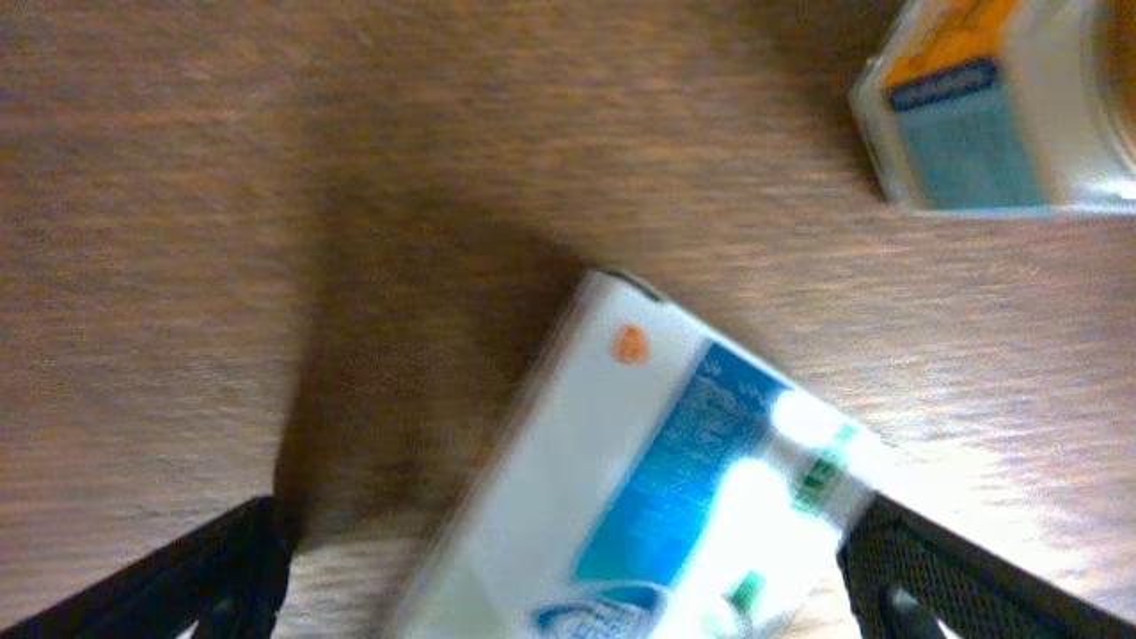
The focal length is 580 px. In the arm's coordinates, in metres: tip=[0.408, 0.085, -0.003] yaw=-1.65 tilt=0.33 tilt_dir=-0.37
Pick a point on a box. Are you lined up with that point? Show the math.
Box: pixel (668, 499)
Spot straight below the gripper: (564, 524)
Gap right in the picture ≈ 0.014 m
Gap up in the picture ≈ 0.009 m
Picture right, in the arm's axes = (cos(yaw), sin(yaw)) = (cos(-1.65), sin(-1.65)) = (-0.079, -0.997)
Picture up, in the arm's axes = (-sin(yaw), cos(yaw)) = (0.997, -0.079)
Move = gap right × picture right + gap up × picture up = 0.014 × (-0.079, -0.997) + 0.009 × (0.997, -0.079) = (0.008, -0.015) m
New position = tip + move = (0.408, 0.085) + (0.008, -0.015) = (0.416, 0.070) m
Length of the move = √(0.008² + (-0.015)²) = 0.017 m
Lined up (within 0.02 m)? 0.017 < 0.02, so yes
